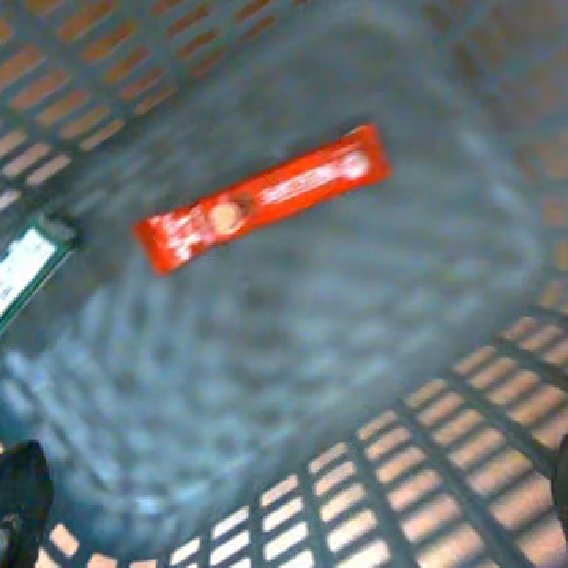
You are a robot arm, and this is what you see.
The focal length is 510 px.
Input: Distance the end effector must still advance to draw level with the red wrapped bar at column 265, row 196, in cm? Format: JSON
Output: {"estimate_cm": 23.2}
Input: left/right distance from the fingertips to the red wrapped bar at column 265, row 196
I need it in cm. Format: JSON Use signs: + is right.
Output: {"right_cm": -2.4}
